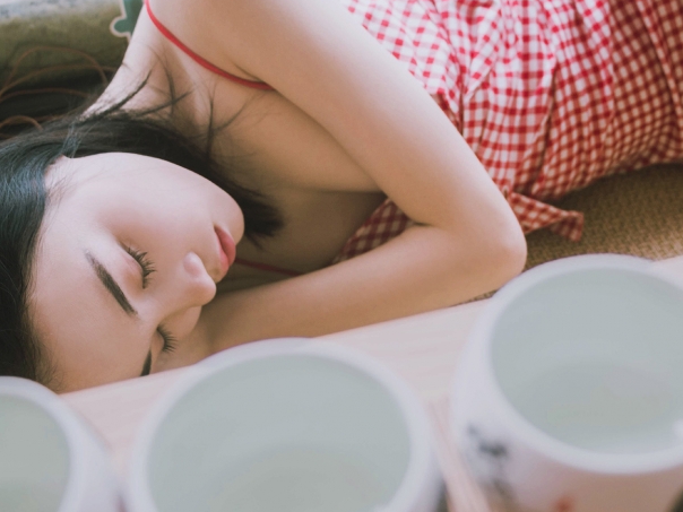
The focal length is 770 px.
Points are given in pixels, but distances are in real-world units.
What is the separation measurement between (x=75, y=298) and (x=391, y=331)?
0.82ft

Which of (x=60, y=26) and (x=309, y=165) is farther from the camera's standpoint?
(x=60, y=26)

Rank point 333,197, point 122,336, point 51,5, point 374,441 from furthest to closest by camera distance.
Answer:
point 51,5 → point 333,197 → point 122,336 → point 374,441

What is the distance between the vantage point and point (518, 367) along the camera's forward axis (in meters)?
0.31

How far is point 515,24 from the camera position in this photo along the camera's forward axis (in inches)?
34.4

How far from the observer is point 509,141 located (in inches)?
33.8

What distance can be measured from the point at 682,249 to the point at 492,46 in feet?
1.03

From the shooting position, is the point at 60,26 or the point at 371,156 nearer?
the point at 371,156

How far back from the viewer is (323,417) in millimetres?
301

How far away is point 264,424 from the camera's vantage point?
30 cm

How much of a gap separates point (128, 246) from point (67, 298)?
79 mm

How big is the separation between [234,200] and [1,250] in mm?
242

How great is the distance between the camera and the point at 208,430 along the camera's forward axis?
0.95 feet

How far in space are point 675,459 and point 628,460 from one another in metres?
0.01

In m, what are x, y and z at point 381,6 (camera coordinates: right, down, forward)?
(0.05, -0.27, 0.85)

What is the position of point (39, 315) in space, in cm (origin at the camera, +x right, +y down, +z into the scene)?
(-20, 4, 54)

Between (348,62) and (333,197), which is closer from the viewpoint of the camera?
(348,62)

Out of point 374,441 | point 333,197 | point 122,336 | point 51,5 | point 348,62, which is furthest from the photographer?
point 51,5

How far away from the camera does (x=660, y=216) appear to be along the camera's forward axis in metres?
0.89

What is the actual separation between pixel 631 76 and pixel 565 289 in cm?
67

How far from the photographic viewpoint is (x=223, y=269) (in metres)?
0.69

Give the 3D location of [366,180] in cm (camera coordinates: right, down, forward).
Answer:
(3, -8, 79)

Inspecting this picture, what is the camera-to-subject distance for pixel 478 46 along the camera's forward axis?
860 mm
